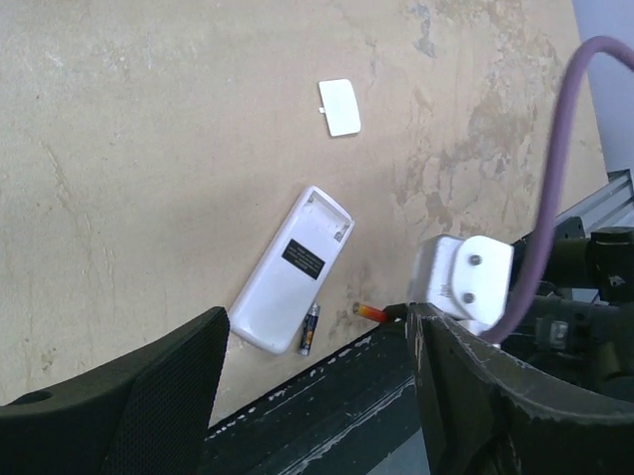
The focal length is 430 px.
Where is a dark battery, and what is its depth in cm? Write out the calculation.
Location: (312, 319)
Endpoints: (302, 353), (315, 303)
Size in pixels = √((315 − 302)² + (353 − 303)²) = 52 px
Real size ≈ 4.2 cm
Distance = focal length × real size ÷ size in pixels = 430 × 4.2 ÷ 52 = 34.7 cm
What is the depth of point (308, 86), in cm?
36.8
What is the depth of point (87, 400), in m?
0.069
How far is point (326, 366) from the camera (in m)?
0.367
